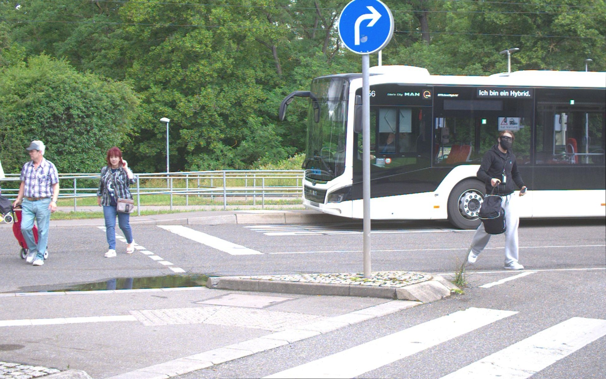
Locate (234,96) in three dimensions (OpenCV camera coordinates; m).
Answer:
(-3.89, -5.13, 62.73)

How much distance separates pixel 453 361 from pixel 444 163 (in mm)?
12245

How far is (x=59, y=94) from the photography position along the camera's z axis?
41498 mm

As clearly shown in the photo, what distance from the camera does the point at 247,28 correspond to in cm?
6189

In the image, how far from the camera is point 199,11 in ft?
206

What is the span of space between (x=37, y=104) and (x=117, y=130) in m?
3.52

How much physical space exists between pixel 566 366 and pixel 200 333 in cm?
295

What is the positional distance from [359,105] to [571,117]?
531 centimetres

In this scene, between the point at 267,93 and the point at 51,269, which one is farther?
the point at 267,93

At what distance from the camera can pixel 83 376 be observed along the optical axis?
6.82 meters

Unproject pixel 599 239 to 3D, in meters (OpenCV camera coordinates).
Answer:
(5.12, 0.92, 18.55)

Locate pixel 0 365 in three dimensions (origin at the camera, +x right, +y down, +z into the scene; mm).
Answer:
(-1961, 1168, 7053)

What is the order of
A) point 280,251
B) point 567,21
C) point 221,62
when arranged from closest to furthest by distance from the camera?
1. point 280,251
2. point 567,21
3. point 221,62

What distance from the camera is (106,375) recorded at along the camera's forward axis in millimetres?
7334

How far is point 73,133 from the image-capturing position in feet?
136

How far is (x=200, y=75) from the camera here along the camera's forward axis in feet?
201

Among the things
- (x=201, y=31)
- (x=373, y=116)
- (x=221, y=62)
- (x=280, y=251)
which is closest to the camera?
(x=280, y=251)

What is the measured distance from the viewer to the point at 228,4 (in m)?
64.2

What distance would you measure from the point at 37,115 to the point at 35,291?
30.4m

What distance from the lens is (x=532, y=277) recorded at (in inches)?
507

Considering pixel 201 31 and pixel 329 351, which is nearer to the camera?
pixel 329 351

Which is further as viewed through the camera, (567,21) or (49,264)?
(567,21)

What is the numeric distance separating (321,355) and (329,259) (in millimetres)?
6857
